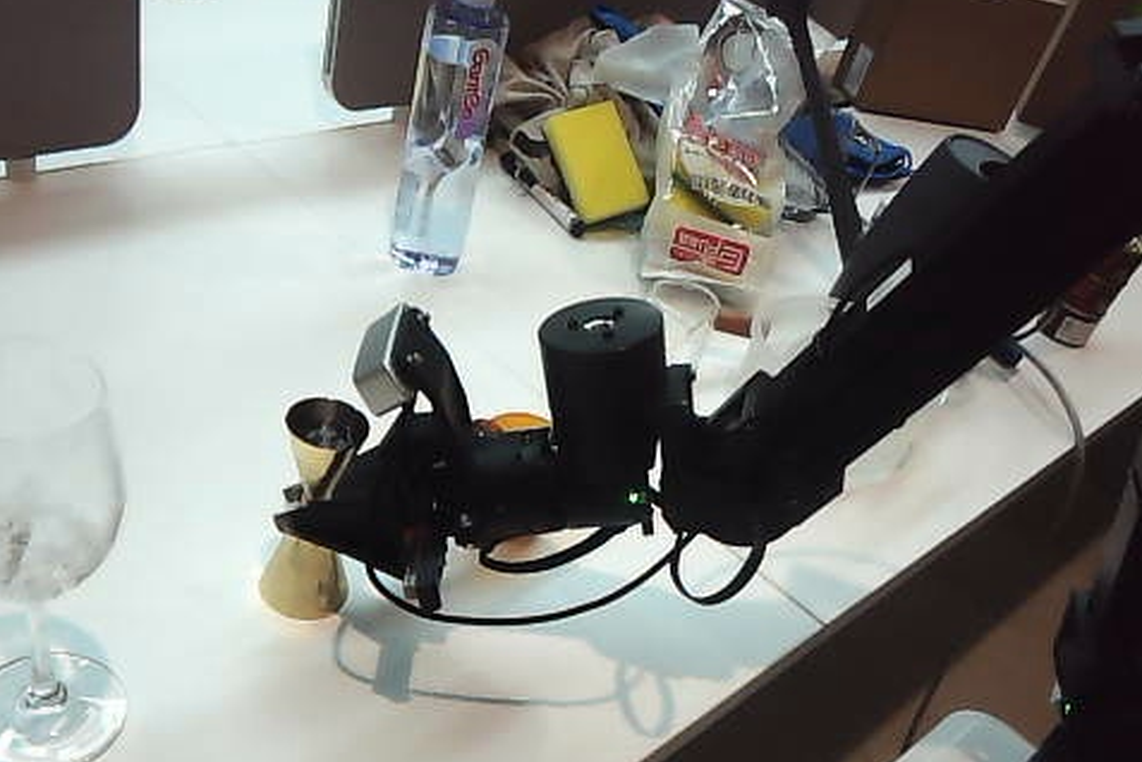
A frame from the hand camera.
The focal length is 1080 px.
> How far should the jaws open to grab the yellow sponge? Report lengths in centimeters. Just the number.
7.2
> From where this photo was taken, how far away is the snack bag? Report lengths in centimeters. Just the number.
98.3
> What's the end-to-end length of the yellow sponge? Report lengths in centimeters. Just the number.
10.5
